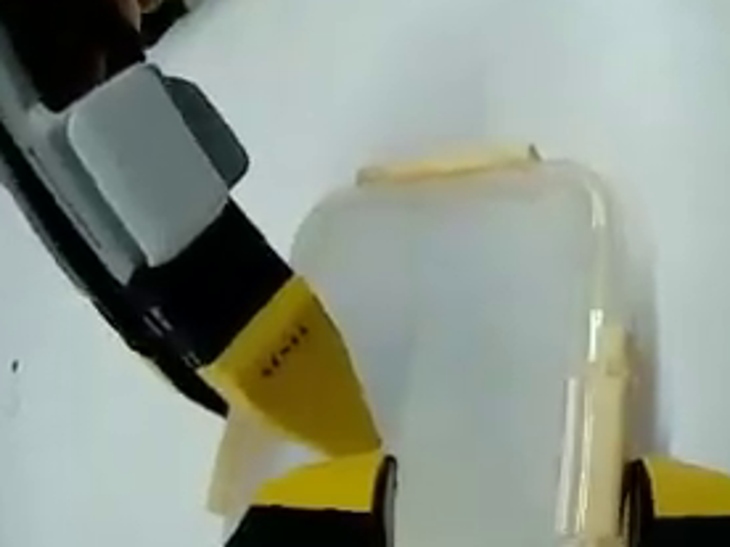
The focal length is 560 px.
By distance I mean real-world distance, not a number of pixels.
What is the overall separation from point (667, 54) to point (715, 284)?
130mm

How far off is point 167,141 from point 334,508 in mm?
69

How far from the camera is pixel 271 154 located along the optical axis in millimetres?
358

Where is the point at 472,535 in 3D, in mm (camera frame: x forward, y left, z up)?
(184, -33, -95)

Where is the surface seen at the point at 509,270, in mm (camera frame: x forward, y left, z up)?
(226, -59, 1)

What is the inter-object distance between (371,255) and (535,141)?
3.75 inches

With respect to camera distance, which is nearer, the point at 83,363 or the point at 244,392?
the point at 244,392

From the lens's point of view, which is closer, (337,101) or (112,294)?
(112,294)

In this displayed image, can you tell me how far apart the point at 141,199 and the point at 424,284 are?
17.5 centimetres

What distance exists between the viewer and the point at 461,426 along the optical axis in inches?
8.10

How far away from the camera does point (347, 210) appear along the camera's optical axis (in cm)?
29.3

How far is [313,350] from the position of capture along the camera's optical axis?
0.105m

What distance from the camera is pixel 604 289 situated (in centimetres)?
19.8

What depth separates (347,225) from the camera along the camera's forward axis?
28.7cm

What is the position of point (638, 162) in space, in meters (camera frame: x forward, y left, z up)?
(0.215, -0.115, 0.046)

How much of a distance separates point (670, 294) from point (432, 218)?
0.116 m

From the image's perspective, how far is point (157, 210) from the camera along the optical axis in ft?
0.272

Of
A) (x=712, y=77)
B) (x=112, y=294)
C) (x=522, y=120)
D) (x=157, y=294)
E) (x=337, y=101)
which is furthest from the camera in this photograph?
(x=337, y=101)

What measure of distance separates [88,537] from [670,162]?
383 mm

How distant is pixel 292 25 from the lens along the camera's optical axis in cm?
44.6

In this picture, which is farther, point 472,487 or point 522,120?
point 522,120

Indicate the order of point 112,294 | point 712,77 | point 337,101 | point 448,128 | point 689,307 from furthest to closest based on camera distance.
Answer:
point 337,101 > point 448,128 > point 712,77 > point 689,307 > point 112,294

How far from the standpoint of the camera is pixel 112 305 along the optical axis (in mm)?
154
